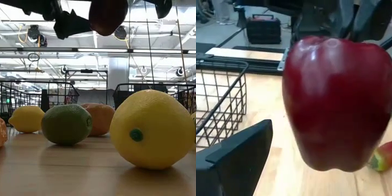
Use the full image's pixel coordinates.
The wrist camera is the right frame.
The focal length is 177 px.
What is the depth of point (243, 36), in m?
3.16
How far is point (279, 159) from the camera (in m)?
0.34
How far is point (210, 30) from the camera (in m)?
3.43
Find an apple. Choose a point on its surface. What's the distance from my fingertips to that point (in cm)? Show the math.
Where the fingertips would meet: at (335, 130), depth ≈ 11.0 cm
Apple: at (340, 103), depth ≈ 8.5 cm
Ahead = object depth - fingertip depth = 8.5 - 11.0 = -2.5 cm
Right of the fingertips ≈ 0.0 cm
Down from the fingertips ≈ -1.7 cm
Total distance = √(ahead² + right² + down²) = √((-2.5)² + 0.0² + (-1.7)²) = 3.0 cm
